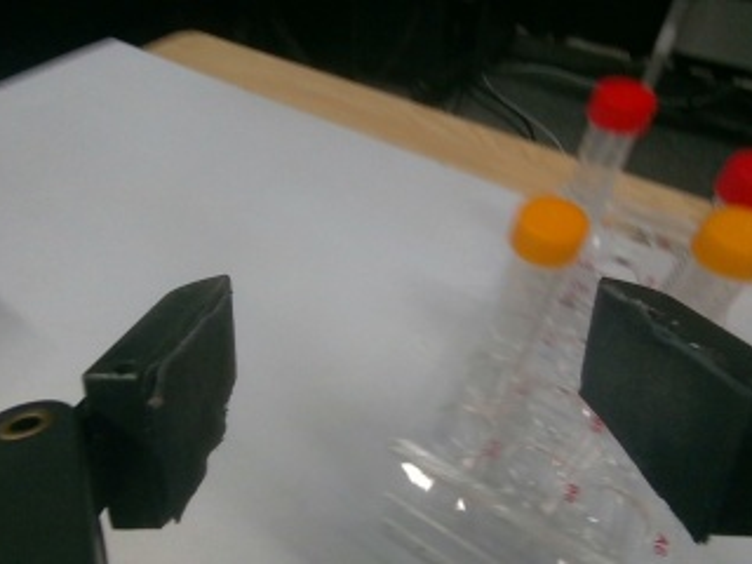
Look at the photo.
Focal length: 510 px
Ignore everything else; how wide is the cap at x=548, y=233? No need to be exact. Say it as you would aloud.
two centimetres

